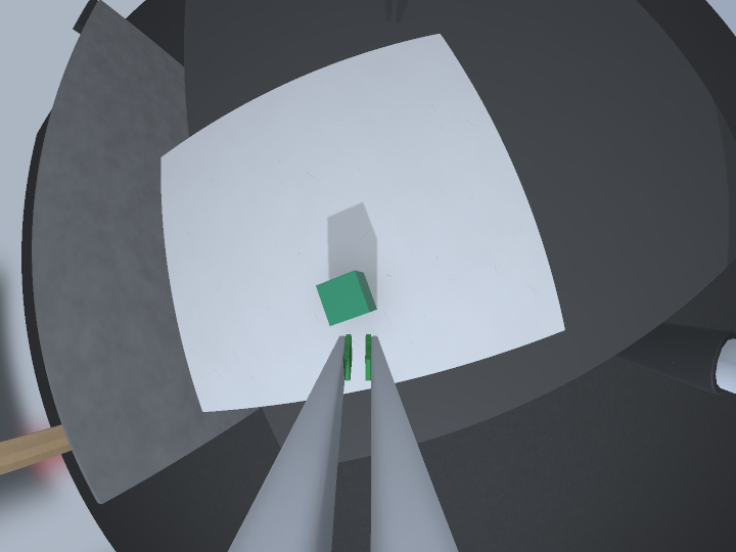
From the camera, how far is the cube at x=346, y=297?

about 0.257 m

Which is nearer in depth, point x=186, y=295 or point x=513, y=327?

point x=513, y=327

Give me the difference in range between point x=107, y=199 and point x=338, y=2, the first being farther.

about 0.186 m

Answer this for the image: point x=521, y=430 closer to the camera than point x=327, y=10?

no

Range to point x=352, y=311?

about 0.256 m

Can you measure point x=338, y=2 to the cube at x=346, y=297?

about 0.444 m

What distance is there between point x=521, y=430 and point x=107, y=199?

about 1.552 m

